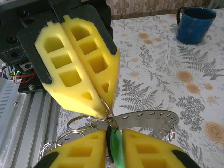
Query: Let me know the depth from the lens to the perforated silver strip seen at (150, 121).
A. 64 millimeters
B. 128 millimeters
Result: B. 128 millimeters
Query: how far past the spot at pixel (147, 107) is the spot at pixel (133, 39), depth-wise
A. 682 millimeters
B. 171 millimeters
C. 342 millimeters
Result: B. 171 millimeters
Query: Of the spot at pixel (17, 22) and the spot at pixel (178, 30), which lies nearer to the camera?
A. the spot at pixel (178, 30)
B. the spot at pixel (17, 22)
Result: B. the spot at pixel (17, 22)
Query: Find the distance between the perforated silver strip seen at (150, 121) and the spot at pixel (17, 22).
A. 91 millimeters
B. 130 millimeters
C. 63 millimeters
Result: B. 130 millimeters
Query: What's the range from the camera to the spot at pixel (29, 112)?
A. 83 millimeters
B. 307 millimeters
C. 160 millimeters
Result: B. 307 millimeters
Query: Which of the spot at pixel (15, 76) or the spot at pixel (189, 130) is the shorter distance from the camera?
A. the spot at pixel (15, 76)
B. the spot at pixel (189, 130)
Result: B. the spot at pixel (189, 130)
